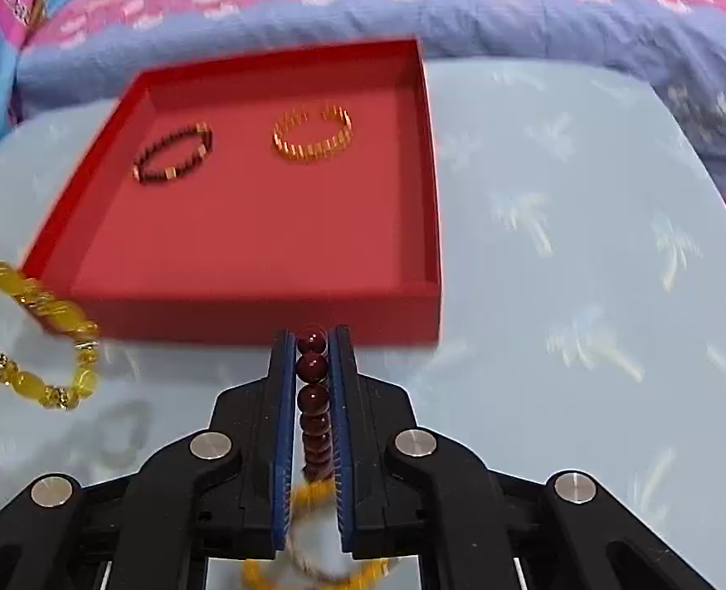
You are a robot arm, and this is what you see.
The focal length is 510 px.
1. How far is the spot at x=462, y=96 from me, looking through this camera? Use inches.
15.0 inches.
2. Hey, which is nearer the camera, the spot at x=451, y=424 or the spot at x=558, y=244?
The spot at x=451, y=424.
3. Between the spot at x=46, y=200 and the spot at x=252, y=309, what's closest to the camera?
The spot at x=252, y=309.
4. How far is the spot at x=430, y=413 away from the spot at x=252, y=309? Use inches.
3.8 inches.
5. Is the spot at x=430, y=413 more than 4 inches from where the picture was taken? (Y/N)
Y.
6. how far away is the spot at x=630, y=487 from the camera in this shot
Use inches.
8.1 inches.
